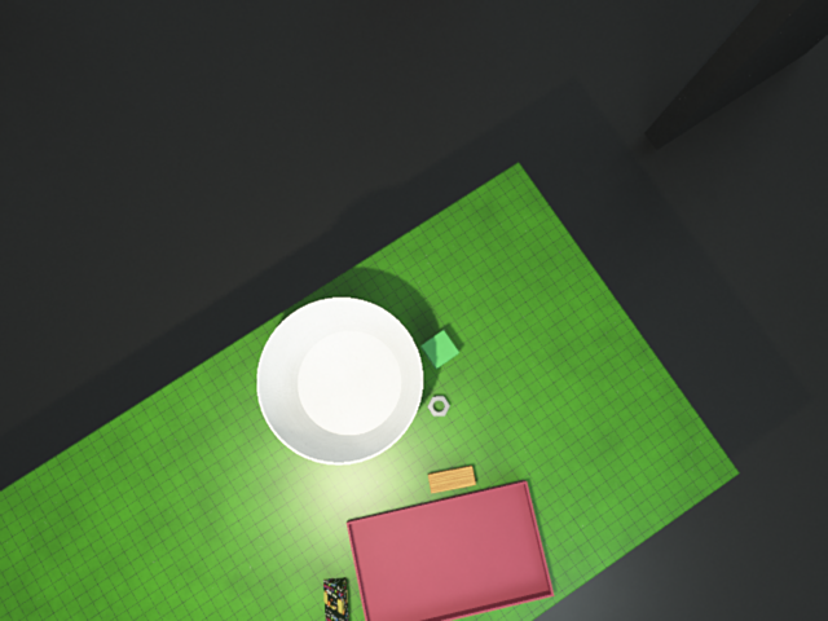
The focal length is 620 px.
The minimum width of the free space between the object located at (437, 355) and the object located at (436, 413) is 4.7cm.
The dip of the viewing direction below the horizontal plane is 82°.
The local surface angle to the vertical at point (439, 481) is 90°.
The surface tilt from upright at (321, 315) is 12°.
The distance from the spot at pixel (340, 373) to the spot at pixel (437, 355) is 17.2cm.
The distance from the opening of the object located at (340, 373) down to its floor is 14.7cm.
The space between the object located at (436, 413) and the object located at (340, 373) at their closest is 4.5cm.
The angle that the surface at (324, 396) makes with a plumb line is 90°.
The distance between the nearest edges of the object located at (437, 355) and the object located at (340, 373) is 3.4cm.
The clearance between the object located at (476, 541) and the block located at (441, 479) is 1.2cm.
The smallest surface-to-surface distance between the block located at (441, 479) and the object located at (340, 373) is 10.5cm.
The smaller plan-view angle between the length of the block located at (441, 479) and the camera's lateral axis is 11°.
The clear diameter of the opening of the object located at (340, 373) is 24.1cm.
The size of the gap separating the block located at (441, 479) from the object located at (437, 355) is 16.9cm.
